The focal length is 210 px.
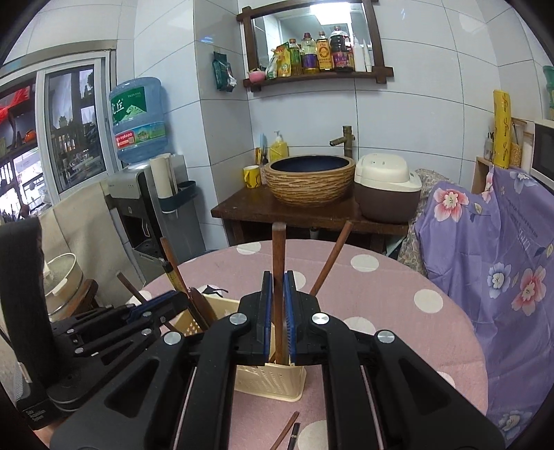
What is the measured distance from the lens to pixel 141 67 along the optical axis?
74.1 centimetres

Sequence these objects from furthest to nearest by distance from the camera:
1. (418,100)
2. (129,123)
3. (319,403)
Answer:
(418,100) → (129,123) → (319,403)

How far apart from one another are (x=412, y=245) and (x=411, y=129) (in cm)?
61.1

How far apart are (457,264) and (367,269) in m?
0.38

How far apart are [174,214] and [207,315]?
71.6cm

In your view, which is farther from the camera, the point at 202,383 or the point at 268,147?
the point at 268,147

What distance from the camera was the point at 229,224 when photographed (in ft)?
3.36

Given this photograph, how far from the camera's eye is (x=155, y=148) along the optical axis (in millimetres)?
788

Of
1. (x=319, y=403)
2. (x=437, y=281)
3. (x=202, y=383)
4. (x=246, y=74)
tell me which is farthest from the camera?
(x=246, y=74)

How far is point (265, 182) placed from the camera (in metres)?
1.12

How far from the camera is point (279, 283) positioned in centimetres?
12.3

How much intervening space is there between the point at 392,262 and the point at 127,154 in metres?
1.05

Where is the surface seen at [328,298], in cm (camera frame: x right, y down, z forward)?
(10.3, 15.3, 40.5)

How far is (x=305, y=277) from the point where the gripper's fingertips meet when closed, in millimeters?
358

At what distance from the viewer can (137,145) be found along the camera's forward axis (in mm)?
709

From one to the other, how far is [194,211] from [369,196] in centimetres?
82.4

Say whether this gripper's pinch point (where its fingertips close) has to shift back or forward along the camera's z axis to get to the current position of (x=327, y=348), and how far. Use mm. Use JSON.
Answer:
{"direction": "back", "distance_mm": 66}

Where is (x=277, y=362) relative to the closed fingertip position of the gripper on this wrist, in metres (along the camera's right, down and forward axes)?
(-0.001, 0.089, 0.034)

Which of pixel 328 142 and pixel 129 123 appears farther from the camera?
pixel 328 142

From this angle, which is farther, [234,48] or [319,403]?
[234,48]

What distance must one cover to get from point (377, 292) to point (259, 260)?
0.30m

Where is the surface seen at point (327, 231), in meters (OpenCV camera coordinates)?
(0.190, 0.032, 0.798)

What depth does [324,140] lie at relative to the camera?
102.8 cm

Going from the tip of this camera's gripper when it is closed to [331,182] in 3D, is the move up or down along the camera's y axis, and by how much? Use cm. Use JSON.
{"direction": "up", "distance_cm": 18.0}

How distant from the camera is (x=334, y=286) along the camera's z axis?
17.02 inches

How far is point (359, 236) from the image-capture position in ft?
2.45

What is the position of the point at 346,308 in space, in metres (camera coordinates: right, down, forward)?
(0.133, 0.165, 0.374)
